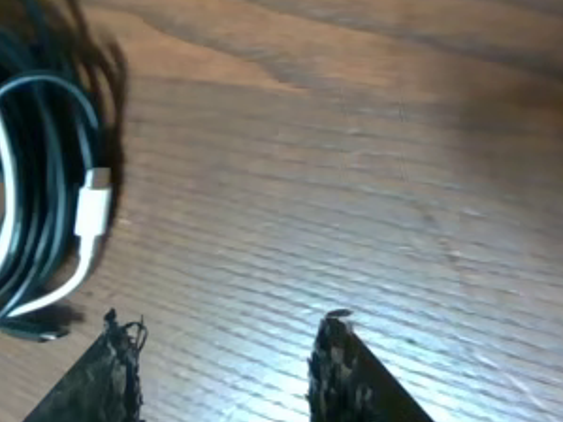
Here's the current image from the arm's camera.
| camera range gap the spot at [80, 14] over the spot at [507, 292] | 5.3 cm |
| farther one between the spot at [524, 306] and the spot at [255, 25] | The spot at [255, 25] |
| distance camera to the spot at [81, 417] | 7.3 cm |
| lens-to-spot at [417, 324] distance | 17.3 cm |
| direct distance the spot at [36, 144]–the spot at [81, 417] | 15.9 cm |
| the spot at [255, 25] / the spot at [417, 324] distance | 10.0 cm |
